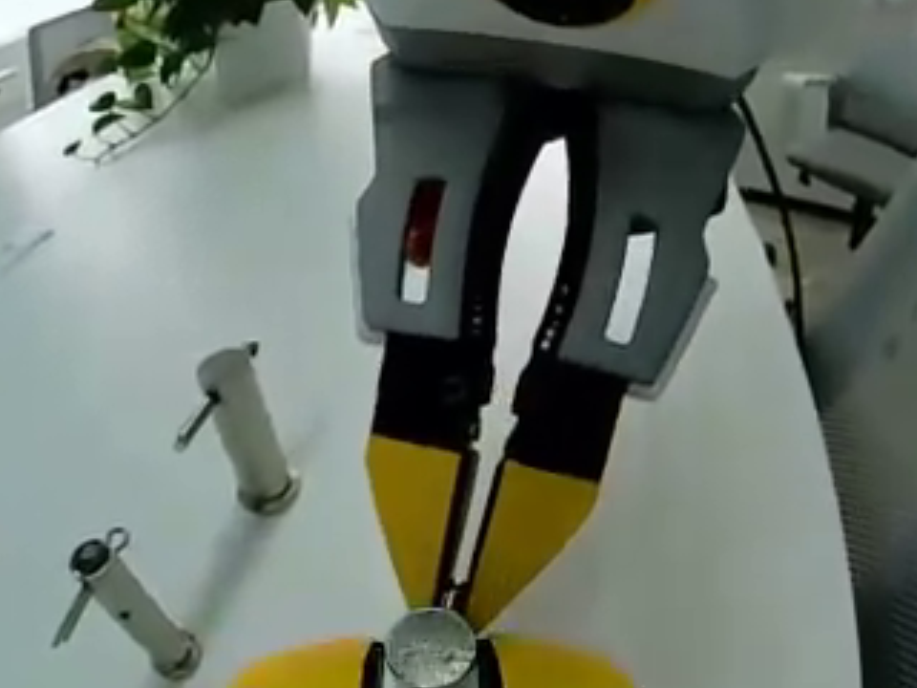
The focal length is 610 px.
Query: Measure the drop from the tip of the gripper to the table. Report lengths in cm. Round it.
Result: About 6 centimeters
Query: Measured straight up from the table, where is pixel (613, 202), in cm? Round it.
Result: About 13 centimeters
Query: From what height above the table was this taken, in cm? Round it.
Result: About 18 centimeters
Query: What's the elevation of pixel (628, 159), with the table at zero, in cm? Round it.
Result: About 14 centimeters
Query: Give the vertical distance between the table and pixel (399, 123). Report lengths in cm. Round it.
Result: About 15 centimeters
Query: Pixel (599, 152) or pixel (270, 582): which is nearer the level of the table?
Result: Pixel (270, 582)
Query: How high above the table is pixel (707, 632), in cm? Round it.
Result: About 0 centimeters
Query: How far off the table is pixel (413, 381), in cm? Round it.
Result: About 10 centimeters
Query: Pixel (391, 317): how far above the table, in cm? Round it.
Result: About 11 centimeters
